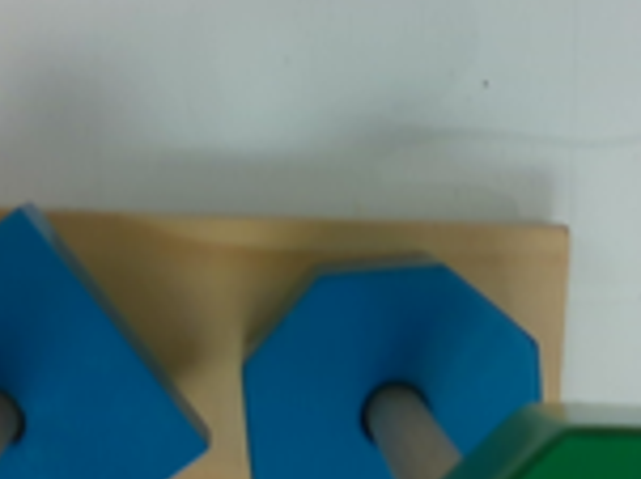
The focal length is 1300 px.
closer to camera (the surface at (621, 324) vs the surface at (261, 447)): The surface at (261, 447)
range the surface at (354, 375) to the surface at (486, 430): 1.3 inches
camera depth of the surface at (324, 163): 13.6 inches
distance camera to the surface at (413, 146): 13.6 inches
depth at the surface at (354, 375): 11.9 inches
